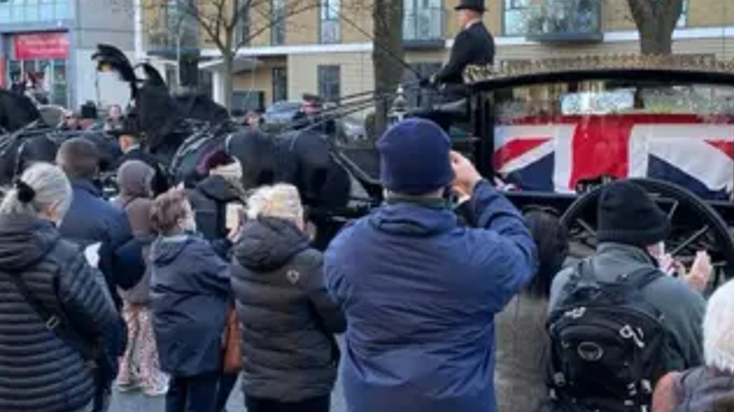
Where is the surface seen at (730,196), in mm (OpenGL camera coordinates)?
(2343, 63, -7313)

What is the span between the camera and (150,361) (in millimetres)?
8034

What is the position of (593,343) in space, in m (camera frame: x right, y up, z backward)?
(0.70, -0.43, -3.48)

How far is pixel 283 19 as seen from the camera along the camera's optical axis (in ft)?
131

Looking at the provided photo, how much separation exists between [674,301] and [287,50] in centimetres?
4085

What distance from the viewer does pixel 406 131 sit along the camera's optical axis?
11.6ft

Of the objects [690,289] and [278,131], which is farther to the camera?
[278,131]

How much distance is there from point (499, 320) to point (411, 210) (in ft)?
3.76

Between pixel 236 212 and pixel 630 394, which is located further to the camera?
pixel 236 212

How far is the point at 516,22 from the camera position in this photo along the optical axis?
125ft

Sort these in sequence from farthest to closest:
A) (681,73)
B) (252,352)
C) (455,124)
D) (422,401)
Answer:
1. (455,124)
2. (681,73)
3. (252,352)
4. (422,401)

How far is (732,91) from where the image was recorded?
725cm

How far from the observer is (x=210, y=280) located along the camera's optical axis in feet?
20.6

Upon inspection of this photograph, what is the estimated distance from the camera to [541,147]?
25.4ft

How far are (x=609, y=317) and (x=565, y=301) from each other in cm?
22

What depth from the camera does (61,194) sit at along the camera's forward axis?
168 inches

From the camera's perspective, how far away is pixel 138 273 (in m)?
5.62

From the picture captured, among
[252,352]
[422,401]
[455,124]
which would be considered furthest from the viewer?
[455,124]

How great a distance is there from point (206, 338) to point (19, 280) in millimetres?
2203

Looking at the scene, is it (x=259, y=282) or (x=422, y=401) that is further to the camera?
(x=259, y=282)

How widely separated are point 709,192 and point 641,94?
773 mm

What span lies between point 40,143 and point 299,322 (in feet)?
19.7

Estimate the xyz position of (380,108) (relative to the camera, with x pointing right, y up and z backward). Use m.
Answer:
(0.13, 0.92, -10.35)
